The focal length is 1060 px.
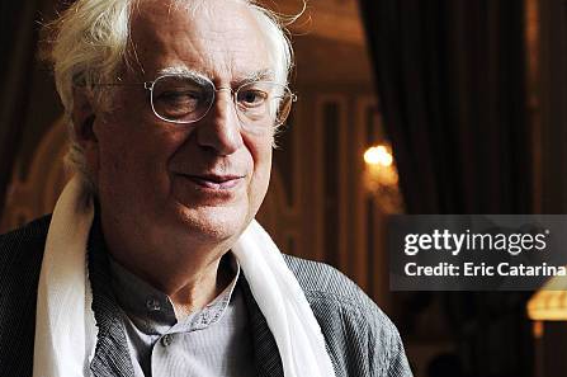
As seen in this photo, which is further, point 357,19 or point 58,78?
point 357,19

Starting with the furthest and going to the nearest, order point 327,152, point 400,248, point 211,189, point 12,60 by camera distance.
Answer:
1. point 327,152
2. point 12,60
3. point 400,248
4. point 211,189

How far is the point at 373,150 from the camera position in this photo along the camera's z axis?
9.55m

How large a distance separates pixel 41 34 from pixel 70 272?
2872 millimetres

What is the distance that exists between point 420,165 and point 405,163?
2.5 inches

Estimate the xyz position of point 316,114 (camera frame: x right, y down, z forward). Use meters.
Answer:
(0.30, -0.66, 9.55)

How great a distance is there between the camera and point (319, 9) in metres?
7.53

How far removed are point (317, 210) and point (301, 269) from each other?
8.21 metres

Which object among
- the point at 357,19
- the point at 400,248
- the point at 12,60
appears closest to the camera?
the point at 400,248

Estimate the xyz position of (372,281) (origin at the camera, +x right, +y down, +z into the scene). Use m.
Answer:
(0.86, 0.90, 10.29)

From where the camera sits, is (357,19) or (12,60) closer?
(12,60)

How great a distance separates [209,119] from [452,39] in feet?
10.7

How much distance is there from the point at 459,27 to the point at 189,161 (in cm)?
329

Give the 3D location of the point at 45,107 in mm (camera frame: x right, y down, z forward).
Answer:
(-1509, -514, 6749)

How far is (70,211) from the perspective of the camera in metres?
1.34

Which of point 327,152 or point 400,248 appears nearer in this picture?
point 400,248

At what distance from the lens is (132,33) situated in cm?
126

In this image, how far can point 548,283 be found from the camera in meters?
3.90

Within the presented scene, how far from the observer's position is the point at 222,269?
1.43 meters

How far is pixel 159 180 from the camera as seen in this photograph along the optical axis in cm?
126

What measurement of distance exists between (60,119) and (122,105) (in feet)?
18.4

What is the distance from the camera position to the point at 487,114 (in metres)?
4.44

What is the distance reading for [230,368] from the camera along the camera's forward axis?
4.36 feet
